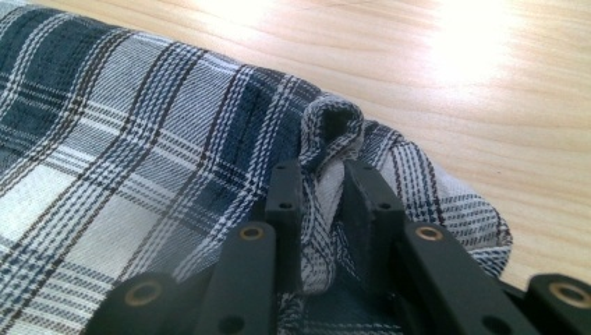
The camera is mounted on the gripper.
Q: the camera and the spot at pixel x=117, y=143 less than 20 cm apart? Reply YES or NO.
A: YES.
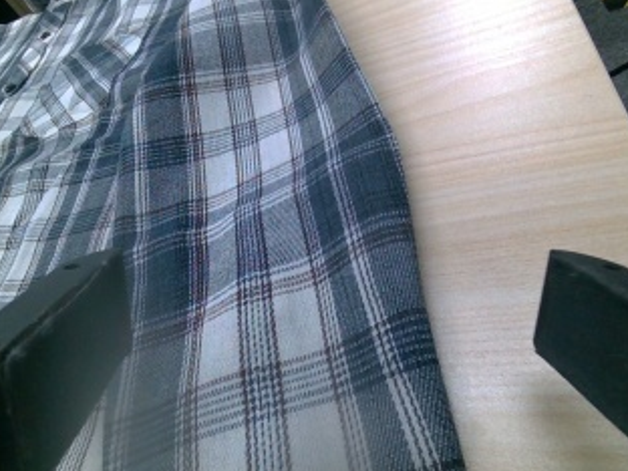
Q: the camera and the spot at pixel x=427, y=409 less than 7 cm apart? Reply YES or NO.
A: NO.
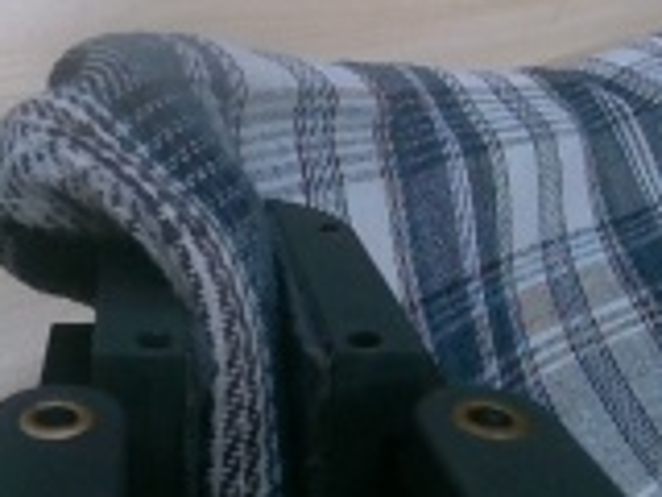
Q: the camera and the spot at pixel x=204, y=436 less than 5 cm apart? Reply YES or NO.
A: NO.
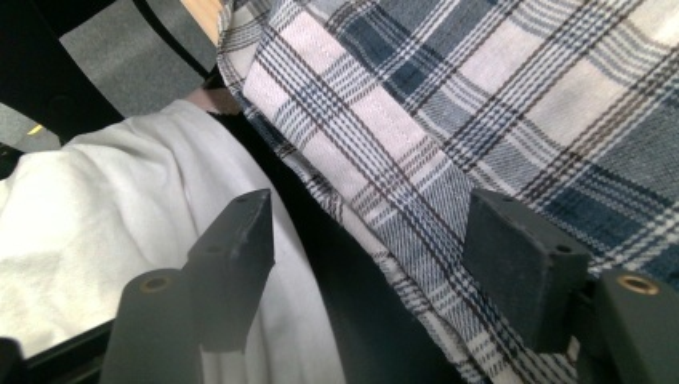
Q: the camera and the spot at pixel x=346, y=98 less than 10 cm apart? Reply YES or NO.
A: NO.
